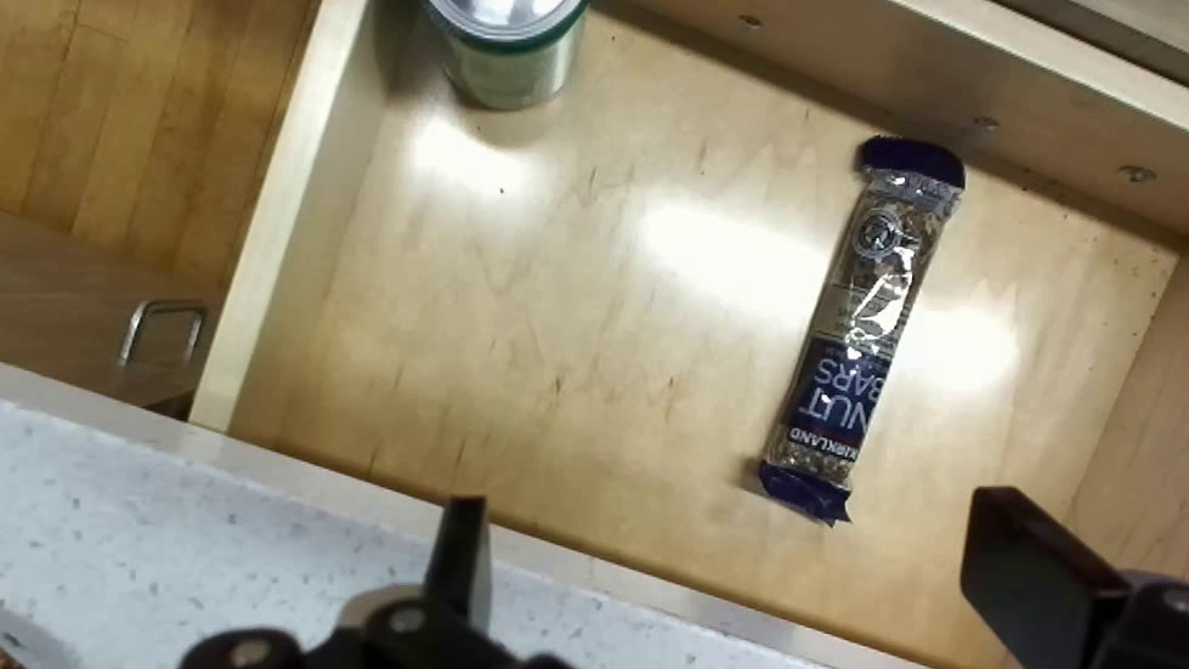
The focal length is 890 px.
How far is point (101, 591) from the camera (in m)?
0.221
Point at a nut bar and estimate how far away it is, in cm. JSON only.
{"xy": [859, 340], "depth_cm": 36.4}
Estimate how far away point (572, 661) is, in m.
0.232
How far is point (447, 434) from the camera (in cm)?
37.7
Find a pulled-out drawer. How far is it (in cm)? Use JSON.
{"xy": [555, 400], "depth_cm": 37.8}
